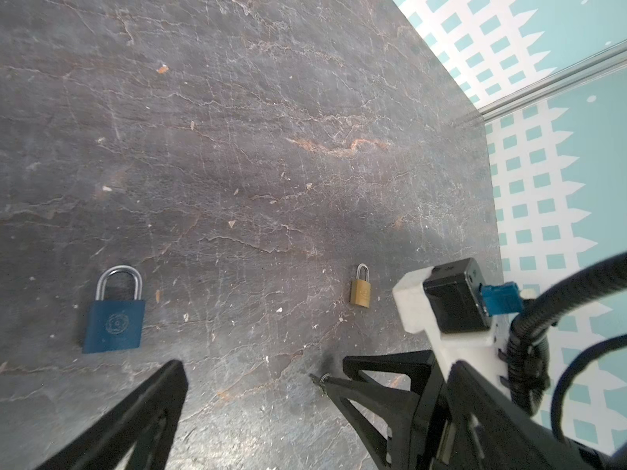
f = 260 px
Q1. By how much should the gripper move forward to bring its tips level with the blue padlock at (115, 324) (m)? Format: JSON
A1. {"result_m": 0.044}

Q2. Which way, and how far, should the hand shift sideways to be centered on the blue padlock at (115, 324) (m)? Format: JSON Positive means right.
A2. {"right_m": -0.105}

